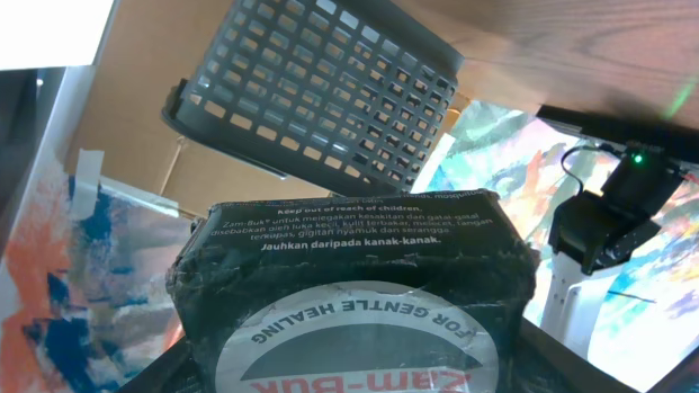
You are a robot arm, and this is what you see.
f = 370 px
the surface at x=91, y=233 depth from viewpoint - 904 millimetres.
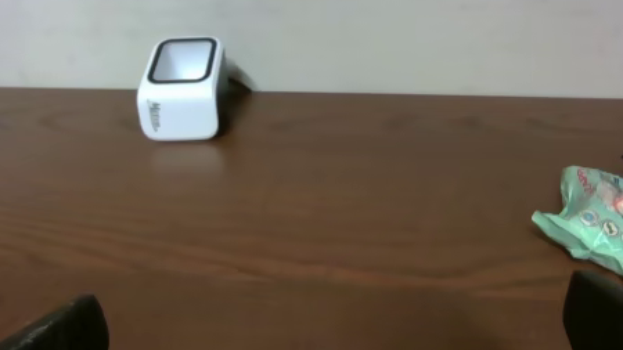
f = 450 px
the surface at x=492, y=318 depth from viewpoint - 297 millimetres.
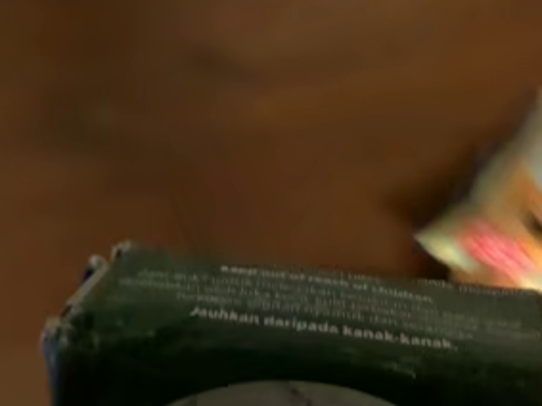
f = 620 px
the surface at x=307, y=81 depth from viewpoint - 329 millimetres.
